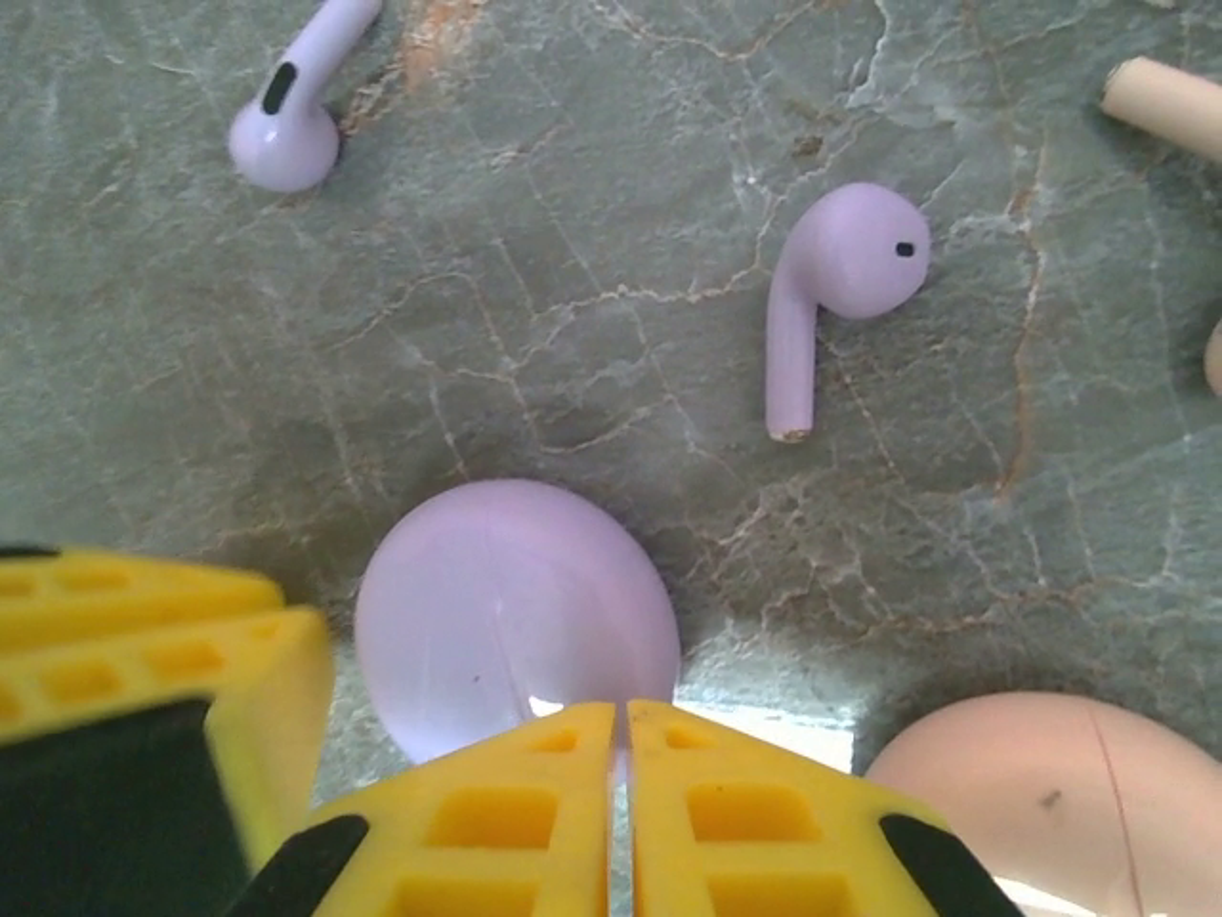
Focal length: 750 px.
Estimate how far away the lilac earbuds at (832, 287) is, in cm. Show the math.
Physical span ≈ 2.6 cm
Endpoints: (766, 373), (902, 198)
Apparent span = √((902 - 766)² + (373 - 198)²) = 222 px
Distance from the camera = focal length × physical span / apparent span = 750 × 2.6 / 222 = 8.8 cm
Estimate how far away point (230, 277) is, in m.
0.129
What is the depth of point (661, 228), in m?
0.104
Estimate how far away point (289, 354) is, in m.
0.128
